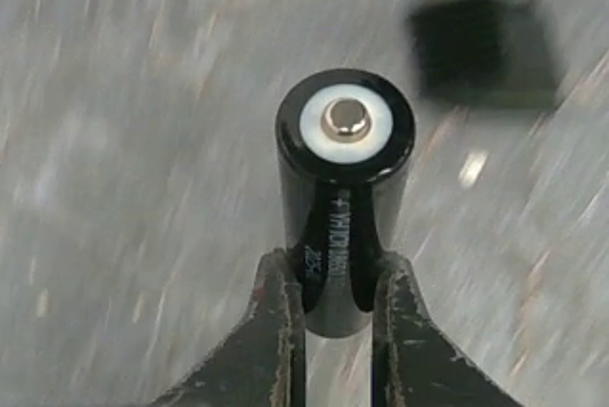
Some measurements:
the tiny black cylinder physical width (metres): 0.018
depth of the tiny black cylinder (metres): 0.105
